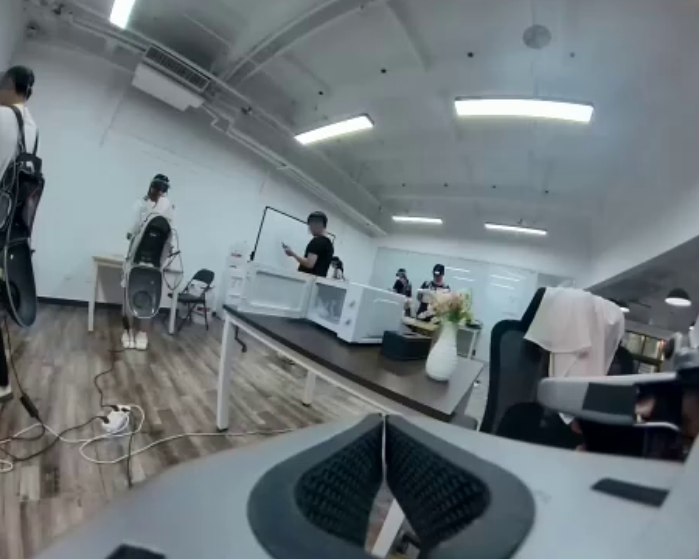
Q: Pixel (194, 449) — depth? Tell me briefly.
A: 98 cm from the camera.
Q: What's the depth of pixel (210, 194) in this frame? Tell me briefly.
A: Roughly 352 cm from the viewpoint.
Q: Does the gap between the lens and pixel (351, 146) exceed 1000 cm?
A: No.
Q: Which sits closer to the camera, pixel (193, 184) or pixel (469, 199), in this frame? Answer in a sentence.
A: Pixel (193, 184) is nearer the lens.
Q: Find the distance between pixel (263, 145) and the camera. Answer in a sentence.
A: Its depth is about 358 cm.
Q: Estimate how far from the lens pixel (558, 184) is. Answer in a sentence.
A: That's 330 cm.
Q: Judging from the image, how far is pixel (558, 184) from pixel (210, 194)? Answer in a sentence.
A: My estimate is 617 cm.
